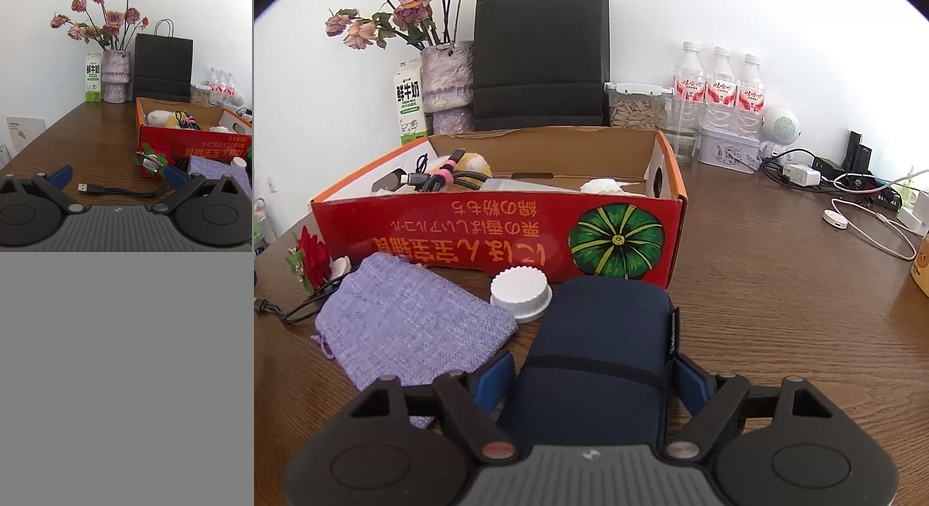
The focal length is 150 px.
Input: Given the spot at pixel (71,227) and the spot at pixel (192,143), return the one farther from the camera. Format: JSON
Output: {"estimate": "spot at pixel (192,143)"}
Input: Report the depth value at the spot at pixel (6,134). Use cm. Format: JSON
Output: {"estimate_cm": 96}
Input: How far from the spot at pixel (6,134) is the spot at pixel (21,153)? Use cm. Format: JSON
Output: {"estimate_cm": 109}
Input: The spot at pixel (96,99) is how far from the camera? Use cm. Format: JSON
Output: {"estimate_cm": 68}
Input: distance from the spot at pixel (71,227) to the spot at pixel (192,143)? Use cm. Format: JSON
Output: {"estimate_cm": 25}
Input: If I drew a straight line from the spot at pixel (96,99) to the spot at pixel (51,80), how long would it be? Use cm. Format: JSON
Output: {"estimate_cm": 34}
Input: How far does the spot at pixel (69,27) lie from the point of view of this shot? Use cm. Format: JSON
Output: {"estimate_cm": 63}
